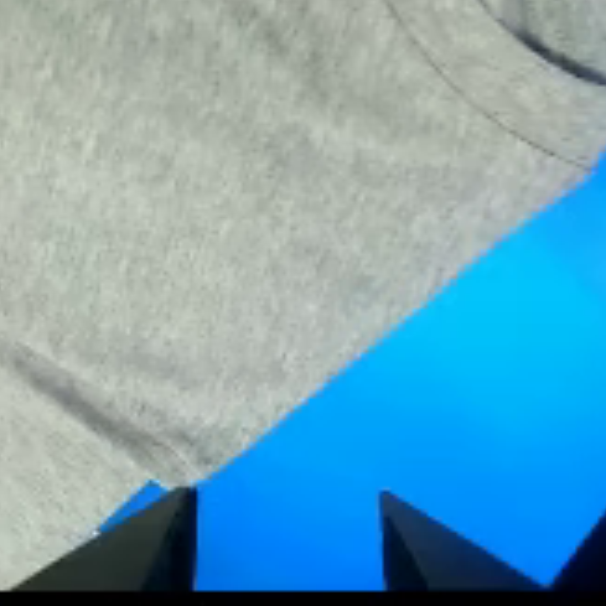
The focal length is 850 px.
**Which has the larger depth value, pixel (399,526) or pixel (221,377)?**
pixel (221,377)

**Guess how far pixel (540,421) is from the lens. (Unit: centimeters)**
35.7 cm

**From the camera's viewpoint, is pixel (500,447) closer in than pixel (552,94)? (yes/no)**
no

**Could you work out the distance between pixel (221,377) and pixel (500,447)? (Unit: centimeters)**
12.5 cm

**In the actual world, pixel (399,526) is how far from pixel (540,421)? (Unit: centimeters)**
22.8 cm

